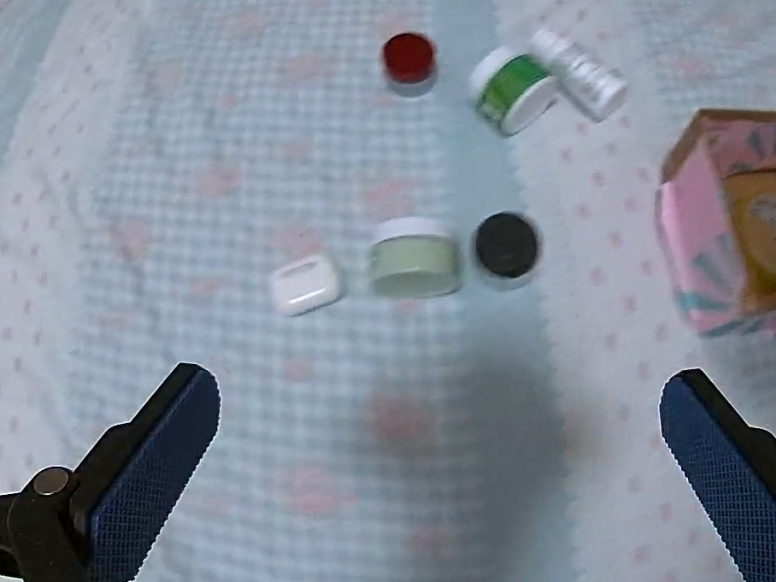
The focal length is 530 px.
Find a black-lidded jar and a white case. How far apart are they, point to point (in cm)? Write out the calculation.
Black-lidded jar: pixel (507, 246), depth ≈ 44.2 cm
White case: pixel (304, 286), depth ≈ 45.2 cm
Gap across the image ≈ 17.9 cm
Depth gap = 45.2 - 44.2 = 1.0 cm
Distance = √(gap across the image² + depth gap²) = √(17.9² + 1.0²) = 17.9 cm
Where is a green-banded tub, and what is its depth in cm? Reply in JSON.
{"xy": [511, 90], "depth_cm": 48.4}
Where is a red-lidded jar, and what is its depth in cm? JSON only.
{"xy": [408, 60], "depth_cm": 52.2}
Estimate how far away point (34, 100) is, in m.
0.54
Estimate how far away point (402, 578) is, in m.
0.36
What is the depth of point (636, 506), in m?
0.38
